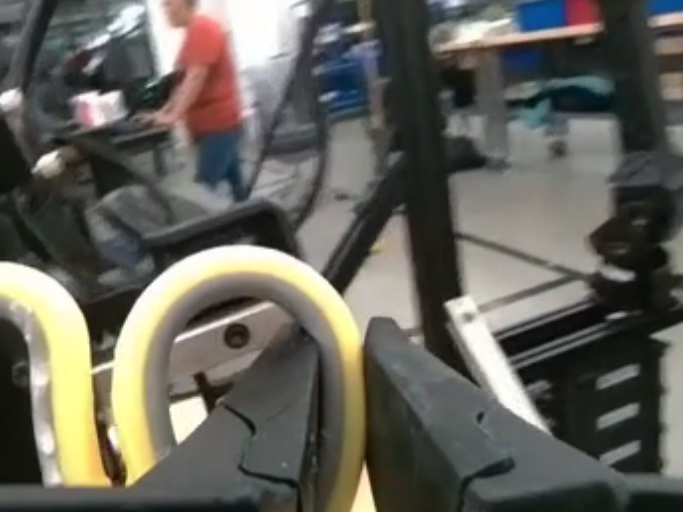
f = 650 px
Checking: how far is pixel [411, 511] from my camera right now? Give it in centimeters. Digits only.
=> 7.6
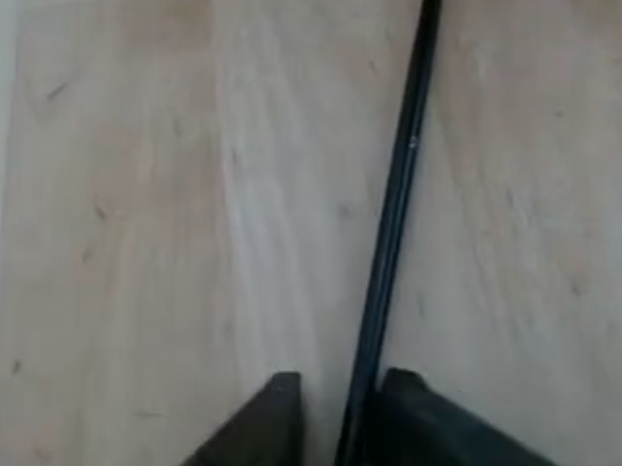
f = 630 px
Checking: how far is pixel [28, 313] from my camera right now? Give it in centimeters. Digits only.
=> 9.0
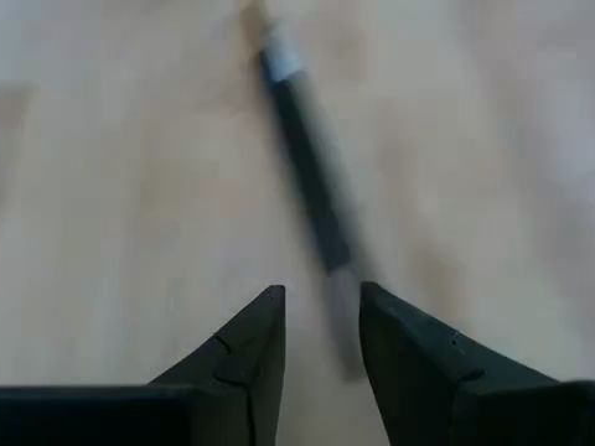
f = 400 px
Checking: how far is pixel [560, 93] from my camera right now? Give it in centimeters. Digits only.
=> 17.6
